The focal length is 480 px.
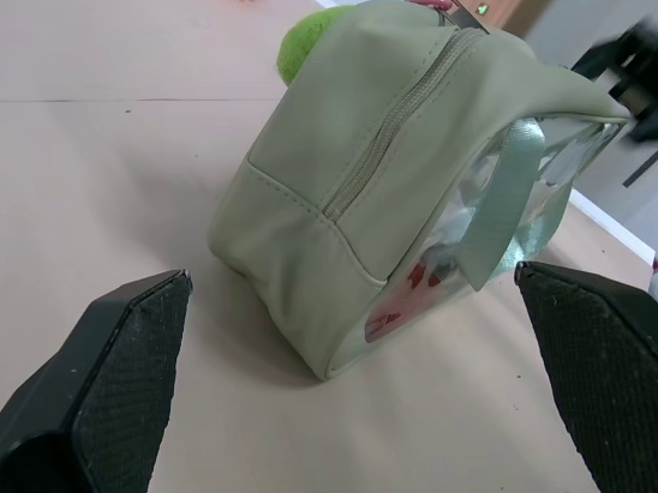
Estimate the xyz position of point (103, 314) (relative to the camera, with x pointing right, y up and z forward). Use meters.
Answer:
(-0.036, -0.011, 0.073)

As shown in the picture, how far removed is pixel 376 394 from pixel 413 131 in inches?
5.06

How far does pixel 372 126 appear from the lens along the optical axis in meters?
0.183

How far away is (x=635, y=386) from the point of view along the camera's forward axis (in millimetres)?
67

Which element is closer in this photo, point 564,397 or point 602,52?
point 564,397

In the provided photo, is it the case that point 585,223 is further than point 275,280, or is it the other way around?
point 585,223

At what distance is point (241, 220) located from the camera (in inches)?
8.54

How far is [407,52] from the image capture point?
18.0cm

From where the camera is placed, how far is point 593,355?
0.253 feet

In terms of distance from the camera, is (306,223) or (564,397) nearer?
(564,397)

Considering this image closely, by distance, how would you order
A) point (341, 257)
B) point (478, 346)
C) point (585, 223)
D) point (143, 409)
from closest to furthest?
point (143, 409) → point (341, 257) → point (478, 346) → point (585, 223)

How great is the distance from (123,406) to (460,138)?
0.457 feet

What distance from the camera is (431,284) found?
0.732 ft

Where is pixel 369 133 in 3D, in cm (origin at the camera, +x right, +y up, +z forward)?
(1.6, 4.4, 18.4)

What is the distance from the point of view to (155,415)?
0.261 feet

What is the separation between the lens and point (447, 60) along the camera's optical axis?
174mm

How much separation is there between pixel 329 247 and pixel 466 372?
142 mm

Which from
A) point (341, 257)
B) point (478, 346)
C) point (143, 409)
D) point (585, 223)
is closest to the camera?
point (143, 409)

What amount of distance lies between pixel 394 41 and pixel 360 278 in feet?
0.304

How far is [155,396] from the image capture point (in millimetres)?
80

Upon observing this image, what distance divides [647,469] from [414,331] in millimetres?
224

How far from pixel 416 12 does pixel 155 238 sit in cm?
16.0

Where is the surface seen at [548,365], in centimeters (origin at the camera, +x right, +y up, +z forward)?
(4.3, -2.3, 9.3)
